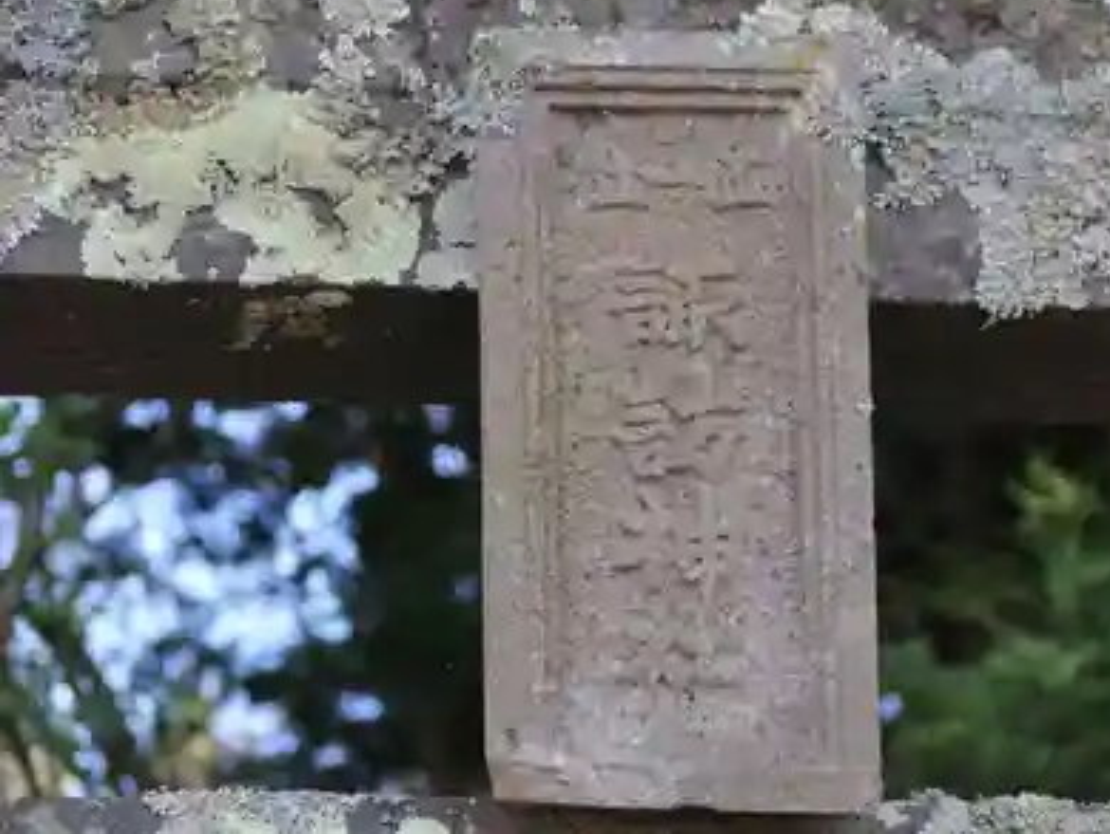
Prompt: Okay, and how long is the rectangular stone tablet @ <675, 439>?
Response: 0.48 metres.

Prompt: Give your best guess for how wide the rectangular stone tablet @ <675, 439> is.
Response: 0.24 metres.

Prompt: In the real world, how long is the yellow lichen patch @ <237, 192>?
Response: 0.24 metres.

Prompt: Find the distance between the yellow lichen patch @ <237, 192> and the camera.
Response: 2.48 metres.

